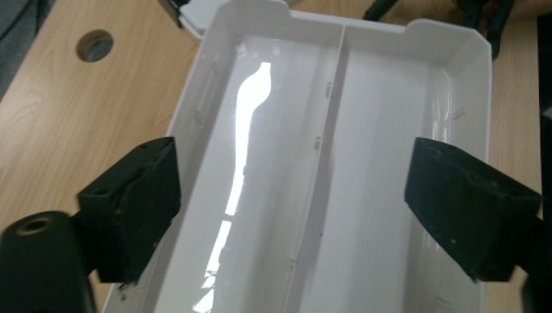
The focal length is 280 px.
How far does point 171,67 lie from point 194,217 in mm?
189

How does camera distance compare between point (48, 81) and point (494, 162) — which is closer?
point (494, 162)

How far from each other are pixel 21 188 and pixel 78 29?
21.1 centimetres

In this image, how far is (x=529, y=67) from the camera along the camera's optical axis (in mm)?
309

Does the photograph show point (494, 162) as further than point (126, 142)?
No

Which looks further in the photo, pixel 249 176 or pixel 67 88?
pixel 67 88

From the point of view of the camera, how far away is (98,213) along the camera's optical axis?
66 millimetres

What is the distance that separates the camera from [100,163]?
1.015 ft

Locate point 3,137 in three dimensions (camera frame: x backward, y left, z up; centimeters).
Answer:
(-32.6, 31.7, 2.2)

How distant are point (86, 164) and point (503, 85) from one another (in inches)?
18.26

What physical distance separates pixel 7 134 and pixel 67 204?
0.12m

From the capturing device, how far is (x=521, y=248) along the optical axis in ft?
0.23

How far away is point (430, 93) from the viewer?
27.4cm

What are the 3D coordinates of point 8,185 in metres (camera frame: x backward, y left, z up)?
(-0.308, 0.294, -0.032)

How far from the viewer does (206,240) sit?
25.4 centimetres

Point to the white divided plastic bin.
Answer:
[418,39]

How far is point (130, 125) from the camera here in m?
0.32

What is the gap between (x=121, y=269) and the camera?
71 millimetres
